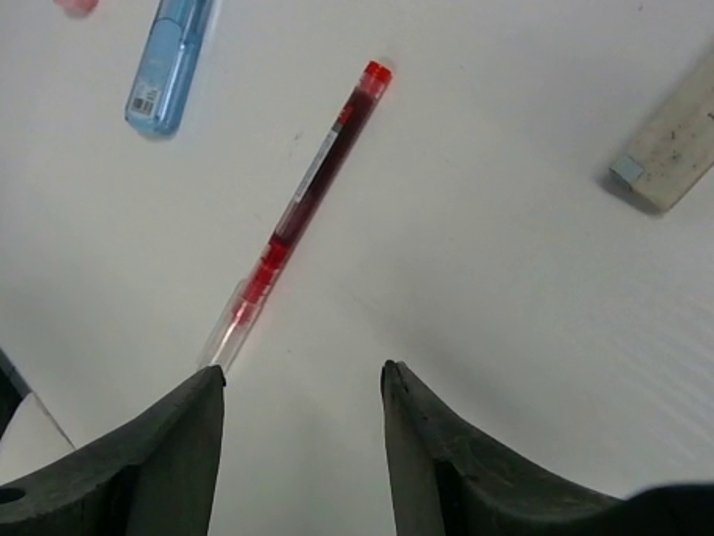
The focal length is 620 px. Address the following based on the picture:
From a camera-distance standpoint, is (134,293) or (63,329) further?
(63,329)

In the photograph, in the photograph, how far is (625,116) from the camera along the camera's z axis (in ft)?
0.622

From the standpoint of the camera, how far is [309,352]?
0.771 ft

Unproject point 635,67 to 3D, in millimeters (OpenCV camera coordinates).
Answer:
(83, -59, 190)

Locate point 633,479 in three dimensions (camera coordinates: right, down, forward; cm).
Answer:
(8.0, 6.2, 17.9)

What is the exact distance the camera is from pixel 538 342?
7.71 inches

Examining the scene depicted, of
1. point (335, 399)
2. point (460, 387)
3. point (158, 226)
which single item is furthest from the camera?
point (158, 226)

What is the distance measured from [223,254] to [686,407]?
17.7 centimetres

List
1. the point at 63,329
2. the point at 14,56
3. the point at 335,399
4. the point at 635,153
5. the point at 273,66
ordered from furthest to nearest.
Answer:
the point at 14,56
the point at 63,329
the point at 273,66
the point at 335,399
the point at 635,153

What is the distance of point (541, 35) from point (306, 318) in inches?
5.01

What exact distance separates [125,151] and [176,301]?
0.265ft

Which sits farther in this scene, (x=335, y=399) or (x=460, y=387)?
(x=335, y=399)

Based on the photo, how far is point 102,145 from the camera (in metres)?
0.301

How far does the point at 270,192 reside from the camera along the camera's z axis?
0.822ft

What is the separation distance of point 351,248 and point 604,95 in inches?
3.81

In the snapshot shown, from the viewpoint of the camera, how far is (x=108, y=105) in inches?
11.87

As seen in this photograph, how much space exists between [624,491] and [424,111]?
0.138 m

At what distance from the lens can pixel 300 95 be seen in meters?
0.247

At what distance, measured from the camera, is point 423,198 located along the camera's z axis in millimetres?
219

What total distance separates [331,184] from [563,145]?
84 millimetres

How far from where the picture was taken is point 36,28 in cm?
33.5

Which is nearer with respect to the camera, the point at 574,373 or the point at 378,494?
the point at 574,373

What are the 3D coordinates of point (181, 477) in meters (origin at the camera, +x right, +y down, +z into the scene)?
(-0.030, 0.036, 0.102)
